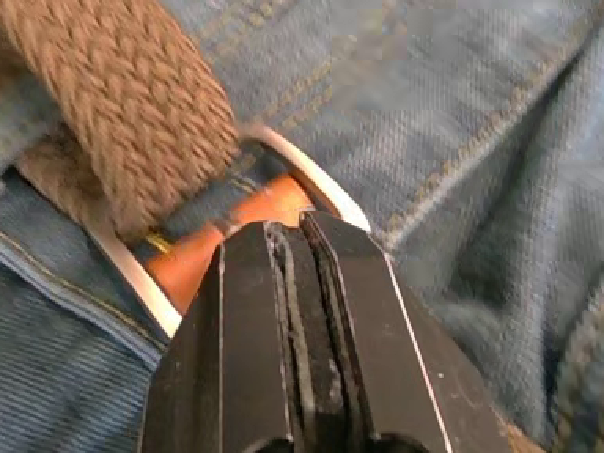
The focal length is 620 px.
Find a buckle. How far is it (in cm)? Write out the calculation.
Location: (279, 200)
Edge pixels: (130, 285), (321, 170)
Size in pixels = sqrt((321 - 130)**2 + (285 - 170)**2) = 223 px
True size ~ 4.0 cm
Distance = focal length * true size / size in pixels = 620 * 4.0 / 223 = 11.1 cm
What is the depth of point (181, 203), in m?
0.116
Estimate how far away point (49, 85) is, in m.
0.105
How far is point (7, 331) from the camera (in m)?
0.113
